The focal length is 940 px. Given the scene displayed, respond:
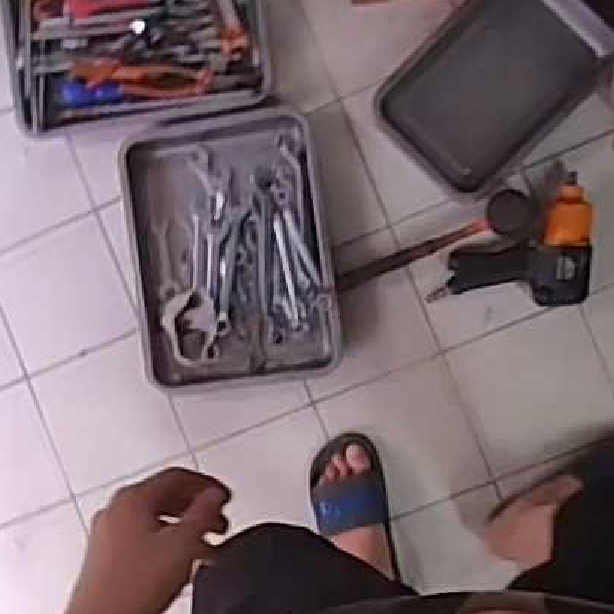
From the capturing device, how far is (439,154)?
137.6 centimetres

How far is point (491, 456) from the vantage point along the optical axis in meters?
1.387

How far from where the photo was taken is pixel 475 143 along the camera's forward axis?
137.6cm

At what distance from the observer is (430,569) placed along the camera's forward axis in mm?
1393

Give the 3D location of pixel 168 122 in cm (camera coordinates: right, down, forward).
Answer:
(-20.9, -27.8, 142.9)

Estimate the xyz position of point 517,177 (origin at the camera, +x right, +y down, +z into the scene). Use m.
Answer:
(0.295, -0.181, 1.381)

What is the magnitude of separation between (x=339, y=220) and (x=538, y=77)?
13.17 inches

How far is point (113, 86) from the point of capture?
141.8 cm

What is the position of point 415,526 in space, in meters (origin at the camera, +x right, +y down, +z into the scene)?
(0.161, 0.327, 1.402)

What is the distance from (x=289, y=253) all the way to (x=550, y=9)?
48.7 centimetres

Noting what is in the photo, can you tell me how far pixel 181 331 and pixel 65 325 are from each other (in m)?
0.209

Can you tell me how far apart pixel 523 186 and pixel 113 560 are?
1.024m

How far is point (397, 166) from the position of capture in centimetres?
138.6

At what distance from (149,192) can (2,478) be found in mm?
506

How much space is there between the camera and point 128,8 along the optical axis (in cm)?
139.9

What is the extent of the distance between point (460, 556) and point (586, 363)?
0.332m

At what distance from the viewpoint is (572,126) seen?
1368 mm

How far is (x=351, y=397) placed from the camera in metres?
1.412
